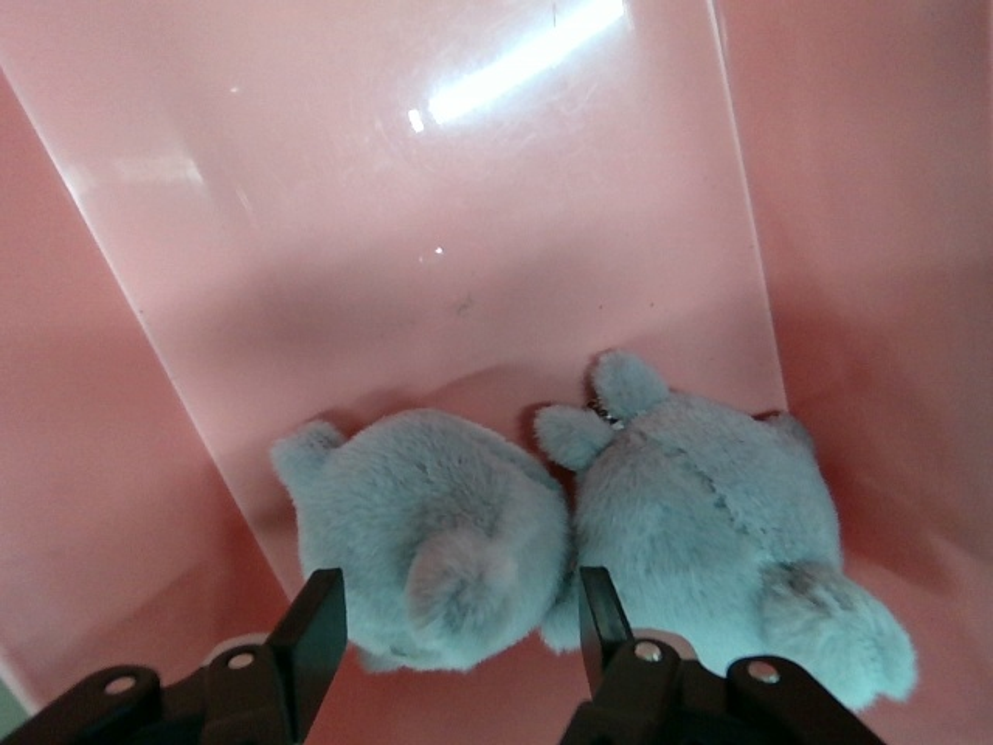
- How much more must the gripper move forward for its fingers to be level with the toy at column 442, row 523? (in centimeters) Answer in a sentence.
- For the fingertips to be even with the toy at column 442, row 523, the arm must advance 1.5 centimeters.
